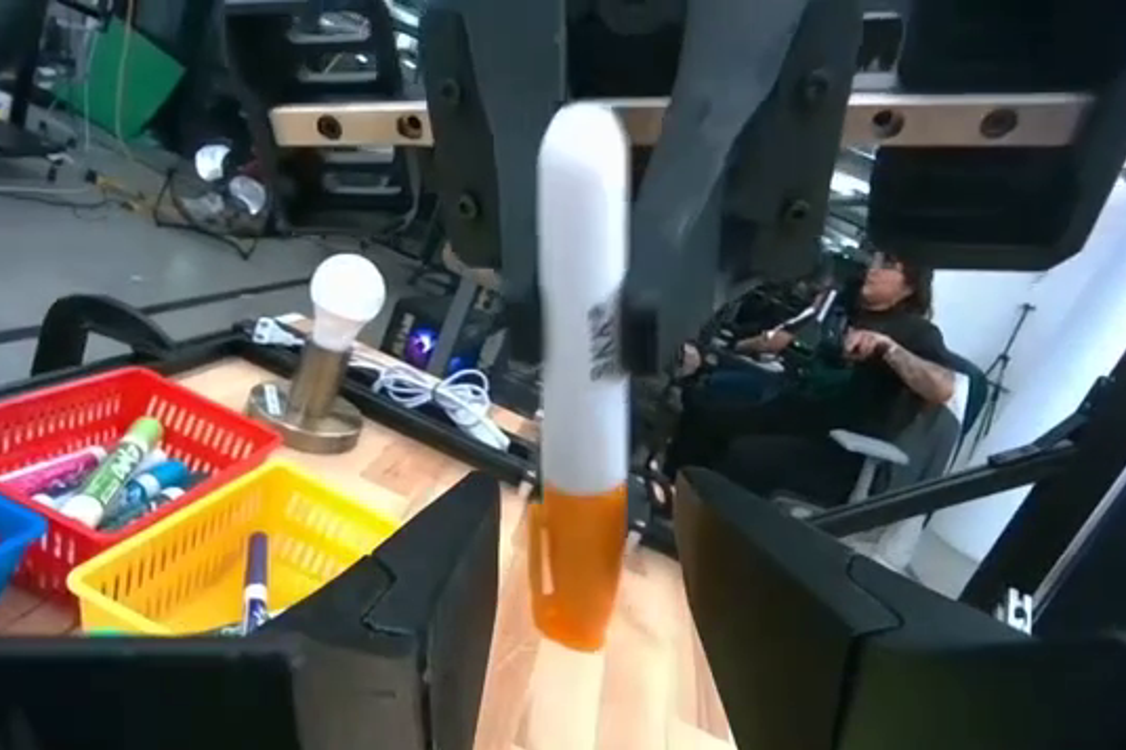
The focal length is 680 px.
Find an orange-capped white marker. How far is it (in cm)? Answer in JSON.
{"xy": [585, 146], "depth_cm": 8.0}
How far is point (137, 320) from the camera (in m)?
0.54
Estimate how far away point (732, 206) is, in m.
0.13
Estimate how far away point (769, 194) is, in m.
0.13
